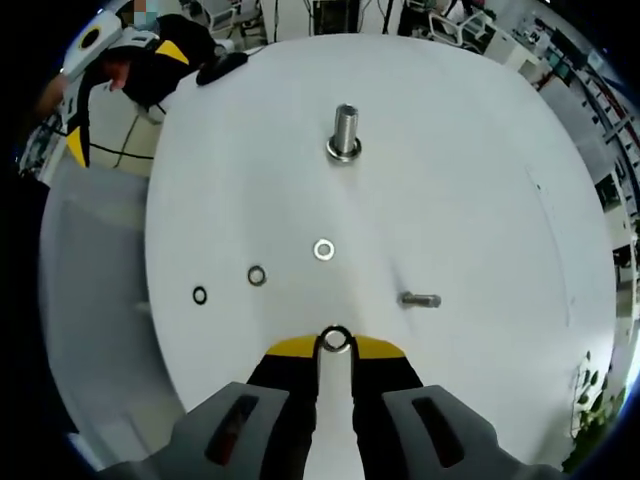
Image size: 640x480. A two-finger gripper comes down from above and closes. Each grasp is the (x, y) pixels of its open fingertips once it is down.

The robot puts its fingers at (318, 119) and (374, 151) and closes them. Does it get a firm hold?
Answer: Yes

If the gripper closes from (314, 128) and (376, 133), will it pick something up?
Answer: Yes

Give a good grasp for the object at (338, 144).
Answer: [[322, 148], [364, 122]]

